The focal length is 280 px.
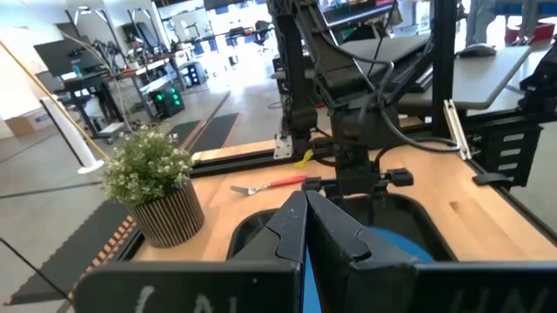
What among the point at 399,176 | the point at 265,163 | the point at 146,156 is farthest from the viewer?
the point at 265,163

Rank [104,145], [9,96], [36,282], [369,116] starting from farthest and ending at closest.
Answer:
[9,96], [104,145], [36,282], [369,116]

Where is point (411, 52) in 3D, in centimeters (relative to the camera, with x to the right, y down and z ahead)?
(49.3, -40.4, 105.6)

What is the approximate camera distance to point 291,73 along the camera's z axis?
65.0 centimetres

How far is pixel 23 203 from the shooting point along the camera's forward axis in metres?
2.925

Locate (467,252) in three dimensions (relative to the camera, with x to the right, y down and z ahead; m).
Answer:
(0.287, 0.143, 0.427)

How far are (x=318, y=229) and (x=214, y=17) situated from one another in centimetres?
565.4

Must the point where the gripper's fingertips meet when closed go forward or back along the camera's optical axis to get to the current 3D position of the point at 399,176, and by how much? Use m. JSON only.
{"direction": "forward", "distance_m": 0.334}

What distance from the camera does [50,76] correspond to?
390.0cm

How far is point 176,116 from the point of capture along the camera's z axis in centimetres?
457.9

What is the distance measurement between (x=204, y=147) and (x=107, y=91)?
7.602ft

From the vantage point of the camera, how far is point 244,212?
2.100 feet

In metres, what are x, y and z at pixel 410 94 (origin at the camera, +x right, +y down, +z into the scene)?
(0.395, -0.198, 0.853)

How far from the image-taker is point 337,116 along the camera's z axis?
0.433m

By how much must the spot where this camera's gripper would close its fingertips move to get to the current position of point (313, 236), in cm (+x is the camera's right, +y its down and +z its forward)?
(0.1, 0.6, -1.9)

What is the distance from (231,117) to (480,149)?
3472mm

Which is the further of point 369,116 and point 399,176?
point 399,176

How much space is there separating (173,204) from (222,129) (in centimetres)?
307.5

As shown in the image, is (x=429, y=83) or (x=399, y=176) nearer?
(x=399, y=176)

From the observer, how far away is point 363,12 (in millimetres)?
1171

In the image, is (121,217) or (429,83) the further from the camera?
(121,217)

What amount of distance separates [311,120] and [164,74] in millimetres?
5145

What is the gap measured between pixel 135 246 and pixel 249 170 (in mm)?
338

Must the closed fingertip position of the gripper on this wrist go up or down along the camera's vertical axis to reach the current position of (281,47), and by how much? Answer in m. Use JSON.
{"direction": "up", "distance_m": 0.267}

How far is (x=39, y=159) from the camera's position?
4083 mm

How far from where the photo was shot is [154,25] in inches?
187.02

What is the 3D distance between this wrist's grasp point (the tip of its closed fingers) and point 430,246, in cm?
42.2
